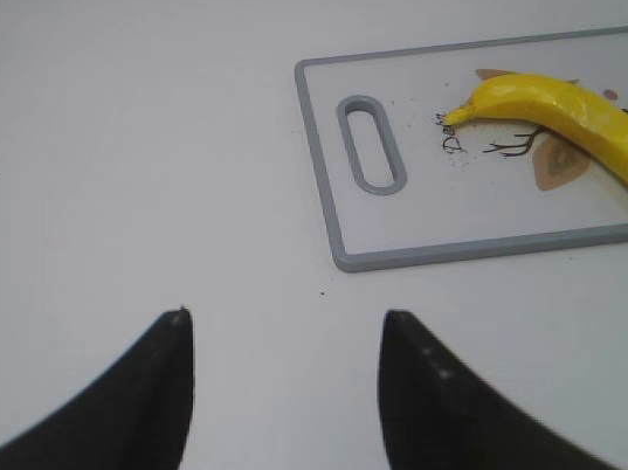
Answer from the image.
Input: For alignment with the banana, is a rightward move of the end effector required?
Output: Yes
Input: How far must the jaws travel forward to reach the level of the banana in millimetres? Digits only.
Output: 326
